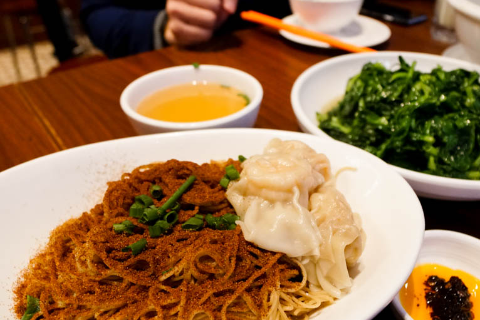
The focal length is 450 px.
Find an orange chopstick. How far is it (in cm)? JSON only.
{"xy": [300, 30], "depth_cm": 48.5}
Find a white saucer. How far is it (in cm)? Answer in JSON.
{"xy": [346, 34], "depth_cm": 52.5}
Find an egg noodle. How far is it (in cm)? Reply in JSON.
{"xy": [168, 275], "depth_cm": 21.7}
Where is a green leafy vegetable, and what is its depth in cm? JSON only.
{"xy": [435, 123], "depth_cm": 31.7}
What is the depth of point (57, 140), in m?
0.354
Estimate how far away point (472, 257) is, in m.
0.250
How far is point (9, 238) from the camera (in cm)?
23.3
